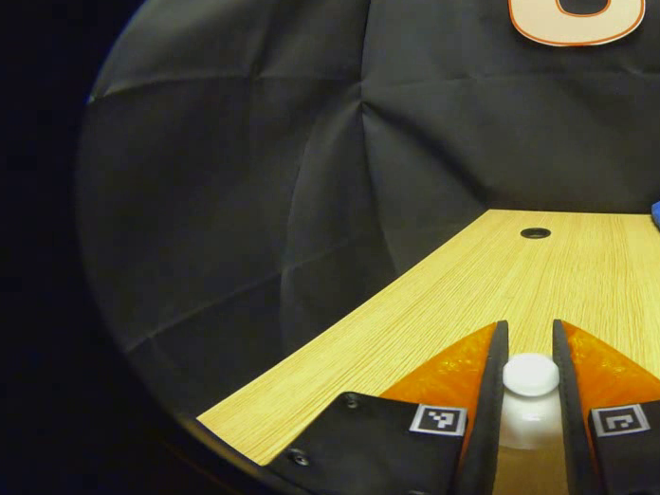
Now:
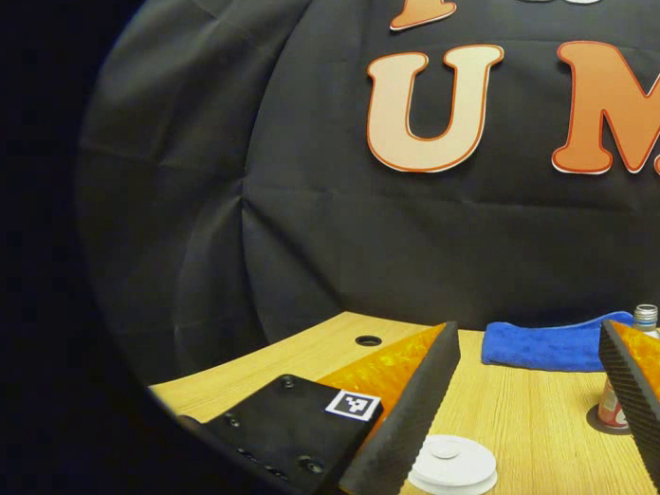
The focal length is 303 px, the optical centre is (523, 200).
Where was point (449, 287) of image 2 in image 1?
[618, 168]
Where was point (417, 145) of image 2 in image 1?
[575, 21]
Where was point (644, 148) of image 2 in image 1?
out of view
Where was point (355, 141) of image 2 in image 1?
[493, 27]
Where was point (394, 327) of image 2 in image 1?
[553, 217]
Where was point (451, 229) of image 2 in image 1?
[622, 104]
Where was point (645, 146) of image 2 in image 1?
out of view
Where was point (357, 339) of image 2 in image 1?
[523, 234]
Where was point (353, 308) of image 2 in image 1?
[500, 204]
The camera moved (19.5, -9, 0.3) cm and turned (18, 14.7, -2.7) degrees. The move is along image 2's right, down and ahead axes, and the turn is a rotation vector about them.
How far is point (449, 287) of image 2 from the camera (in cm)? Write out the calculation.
Match in image 1: (618, 168)
Lens distortion: too large to triangulate
Depth by eye ~ 61.6 cm
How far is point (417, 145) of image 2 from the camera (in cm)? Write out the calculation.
Match in image 1: (575, 21)
Lens distortion: too large to triangulate
Depth by eye ~ 59.6 cm
